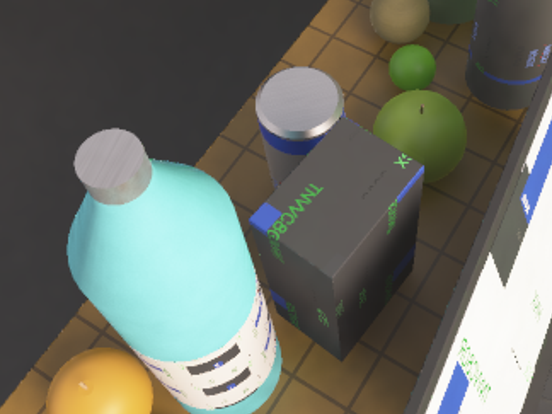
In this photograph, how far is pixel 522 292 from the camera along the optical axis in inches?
20.12

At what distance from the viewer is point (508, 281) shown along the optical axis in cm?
48.3

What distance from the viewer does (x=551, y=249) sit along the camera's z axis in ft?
1.808

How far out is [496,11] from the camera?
59.8 cm

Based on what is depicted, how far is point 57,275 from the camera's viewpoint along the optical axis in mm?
1452

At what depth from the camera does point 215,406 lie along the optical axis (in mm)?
560

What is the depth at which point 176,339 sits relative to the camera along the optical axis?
16.95 inches

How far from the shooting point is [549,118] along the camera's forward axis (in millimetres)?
492

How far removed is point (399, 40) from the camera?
71.8cm
